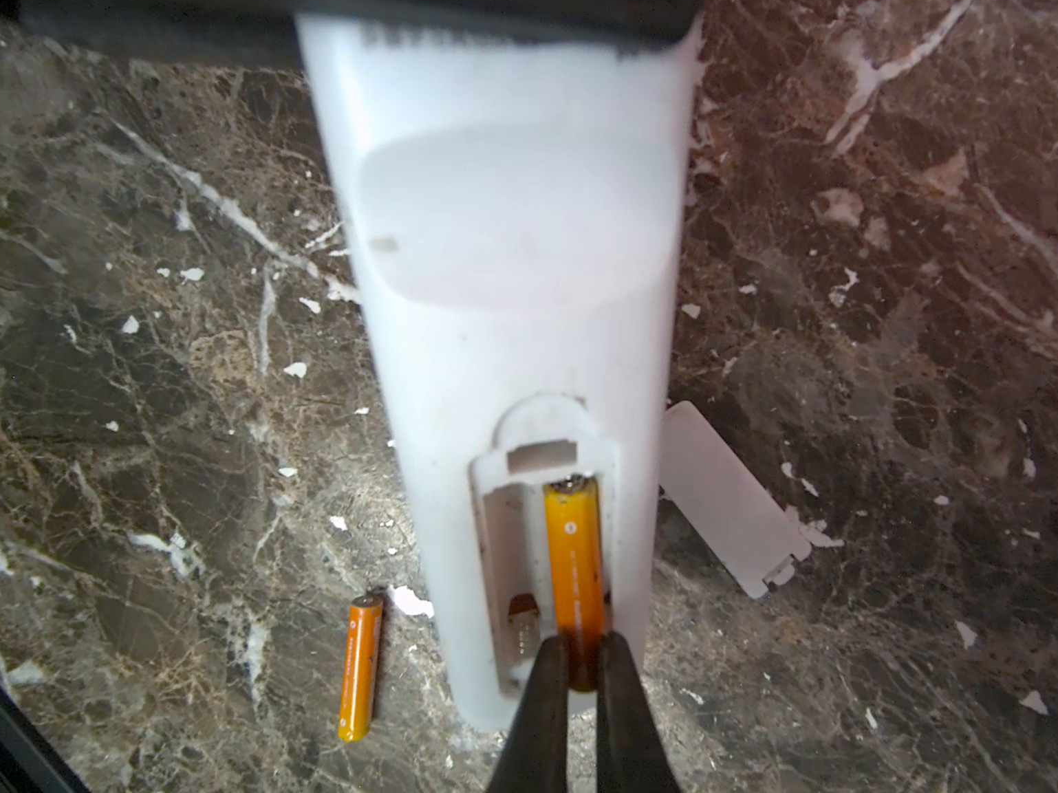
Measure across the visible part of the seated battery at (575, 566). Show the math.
True span ≈ 4.2 cm
Edge pixels: (570, 478), (584, 692)
Span in pixels = √((584 − 570)² + (692 − 478)²) = 214 px
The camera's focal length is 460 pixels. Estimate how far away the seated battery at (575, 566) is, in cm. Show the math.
Depth = focal length × true span ÷ span in pixels = 460 × 4.2 ÷ 214 = 9.0 cm
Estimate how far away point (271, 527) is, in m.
0.171
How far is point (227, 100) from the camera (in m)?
0.177
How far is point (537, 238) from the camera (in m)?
0.062
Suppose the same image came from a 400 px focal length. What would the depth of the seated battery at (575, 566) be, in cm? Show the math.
Depth = focal length × true span ÷ span in pixels = 400 × 4.2 ÷ 214 = 7.9 cm
